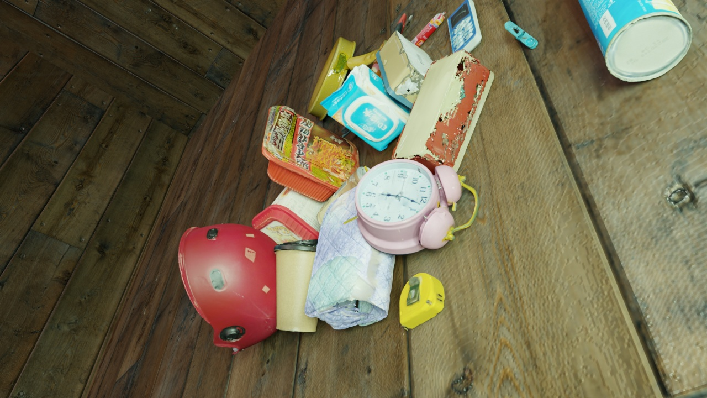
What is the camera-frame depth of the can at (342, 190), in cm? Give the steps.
Edge pixels: (366, 165), (317, 220)
True span across the line of sight ≈ 11.7 cm
Apparent span = √((366 − 317)² + (220 − 165)²) = 74 px
Focal length ≈ 510 px
Depth = focal length × true span / apparent span = 510 × 11.7 / 74 = 80.6 cm
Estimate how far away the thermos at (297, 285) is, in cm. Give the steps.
Edge pixels: (295, 241), (296, 332)
True span across the line of sight ≈ 13.9 cm
Apparent span = √((296 − 295)² + (332 − 241)²) = 91 px
Depth = focal length × true span / apparent span = 510 × 13.9 / 91 = 77.9 cm
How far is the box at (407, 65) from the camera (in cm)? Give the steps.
Edge pixels: (377, 53), (420, 86)
True span across the line of sight ≈ 9.0 cm
Apparent span = √((420 − 377)² + (86 − 53)²) = 54 px
Depth = focal length × true span / apparent span = 510 × 9.0 / 54 = 85.0 cm
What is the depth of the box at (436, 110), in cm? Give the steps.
Edge pixels: (467, 52), (424, 164)
True span across the line of sight ≈ 16.6 cm
Apparent span = √((467 − 424)² + (164 − 52)²) = 120 px
Depth = focal length × true span / apparent span = 510 × 16.6 / 120 = 70.5 cm
